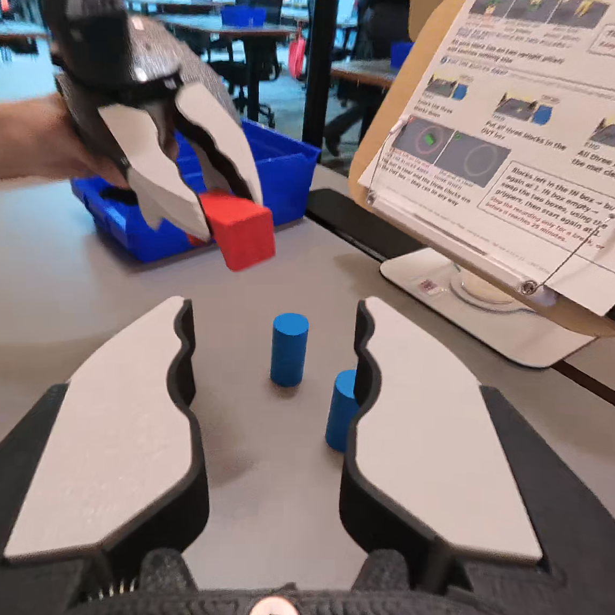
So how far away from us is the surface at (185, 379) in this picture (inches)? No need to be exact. 4
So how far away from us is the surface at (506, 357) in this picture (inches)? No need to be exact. 17
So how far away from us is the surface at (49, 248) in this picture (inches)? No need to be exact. 21
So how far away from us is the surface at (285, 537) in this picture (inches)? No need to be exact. 11
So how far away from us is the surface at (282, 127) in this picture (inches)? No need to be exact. 160
